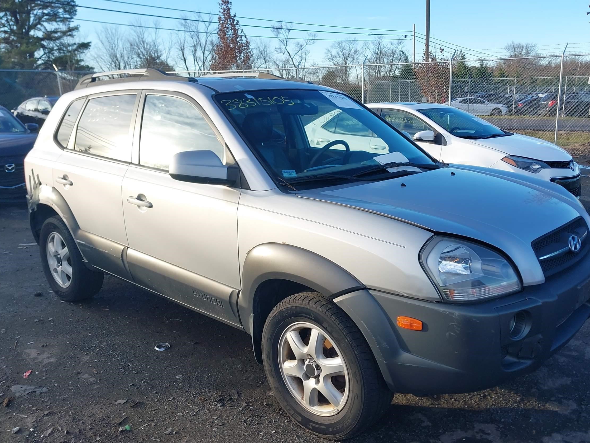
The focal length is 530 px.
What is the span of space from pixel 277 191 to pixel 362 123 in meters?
1.32

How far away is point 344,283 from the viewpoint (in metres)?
2.55

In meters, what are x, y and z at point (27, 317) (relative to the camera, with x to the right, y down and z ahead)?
(-2.34, 0.84, 4.72)

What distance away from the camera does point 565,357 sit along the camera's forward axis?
362cm

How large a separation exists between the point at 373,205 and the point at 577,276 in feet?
3.79

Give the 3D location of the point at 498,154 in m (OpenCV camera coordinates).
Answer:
(2.73, -0.90, 7.11)

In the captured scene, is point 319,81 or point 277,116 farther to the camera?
point 319,81

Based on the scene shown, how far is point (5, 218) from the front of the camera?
8.64 m

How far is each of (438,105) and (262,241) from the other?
6.24m

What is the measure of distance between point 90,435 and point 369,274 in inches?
72.7

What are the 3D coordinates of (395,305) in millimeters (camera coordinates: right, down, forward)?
(463, 386, 2424)

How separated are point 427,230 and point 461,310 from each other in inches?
15.8

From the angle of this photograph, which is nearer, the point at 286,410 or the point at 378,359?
the point at 378,359

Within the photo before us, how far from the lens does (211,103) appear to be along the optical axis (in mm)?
3416

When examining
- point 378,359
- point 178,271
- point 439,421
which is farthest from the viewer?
point 178,271

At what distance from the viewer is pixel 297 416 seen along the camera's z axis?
2.95 meters

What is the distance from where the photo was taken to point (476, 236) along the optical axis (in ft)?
8.15

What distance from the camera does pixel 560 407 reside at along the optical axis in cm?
305

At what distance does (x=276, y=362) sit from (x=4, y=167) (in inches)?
298

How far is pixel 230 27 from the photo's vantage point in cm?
2186

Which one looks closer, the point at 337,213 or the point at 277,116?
the point at 337,213

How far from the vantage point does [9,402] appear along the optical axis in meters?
3.36

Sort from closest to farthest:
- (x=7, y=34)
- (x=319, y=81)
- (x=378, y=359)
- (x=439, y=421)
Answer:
(x=378, y=359) < (x=439, y=421) < (x=319, y=81) < (x=7, y=34)
